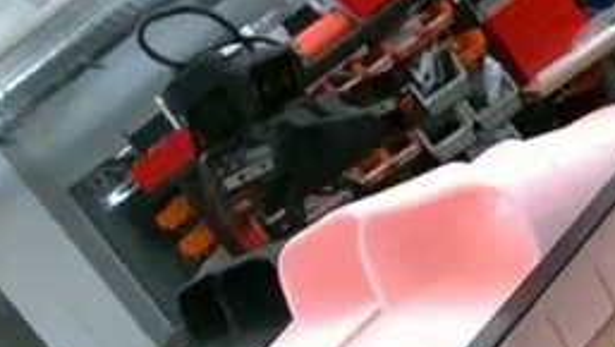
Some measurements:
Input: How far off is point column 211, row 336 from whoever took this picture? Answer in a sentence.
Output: It's about 0.50 meters away.
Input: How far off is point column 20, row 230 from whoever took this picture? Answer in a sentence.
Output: It's about 5.12 meters away.
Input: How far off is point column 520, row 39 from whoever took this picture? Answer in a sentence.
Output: It's about 2.47 meters away.
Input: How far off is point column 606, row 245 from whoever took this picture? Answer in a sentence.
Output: It's about 0.23 meters away.
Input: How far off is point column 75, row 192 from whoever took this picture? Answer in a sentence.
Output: It's about 5.19 meters away.
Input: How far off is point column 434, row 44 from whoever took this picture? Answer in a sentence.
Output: It's about 2.28 meters away.
